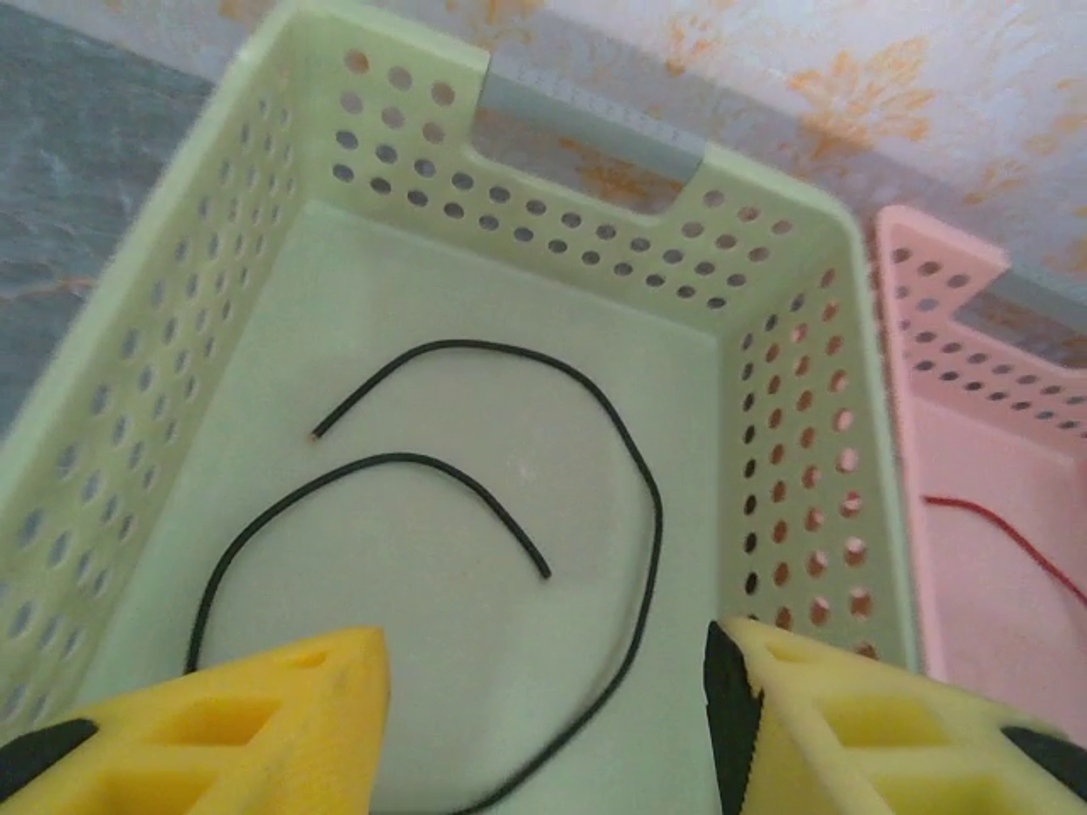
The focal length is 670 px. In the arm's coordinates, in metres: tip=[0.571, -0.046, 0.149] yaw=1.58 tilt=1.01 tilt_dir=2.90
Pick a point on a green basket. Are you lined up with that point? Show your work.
Green basket: at (170, 338)
Spot straight below the gripper: (393, 721)
Gap right in the image ≈ -0.075 m
Gap up in the image ≈ 0.087 m
Image right, in the arm's axes = (cos(yaw), sin(yaw)) = (cos(1.58), sin(1.58)) = (-0.009, 1.000)
Image up, in the arm's axes = (-sin(yaw), cos(yaw)) = (-1.000, -0.009)
Move = gap right * image right + gap up * image up = -0.075 * (-0.009, 1.000) + 0.087 * (-1.000, -0.009) = (-0.086, -0.076) m
Goal = tip + move = (0.571, -0.046) + (-0.086, -0.076) = (0.485, -0.122) m
Distance to move = sqrt((-0.086)^2 + (-0.076)^2) = 0.115 m
Lined up (within 0.02 m)? 0.115 >= 0.02, so no
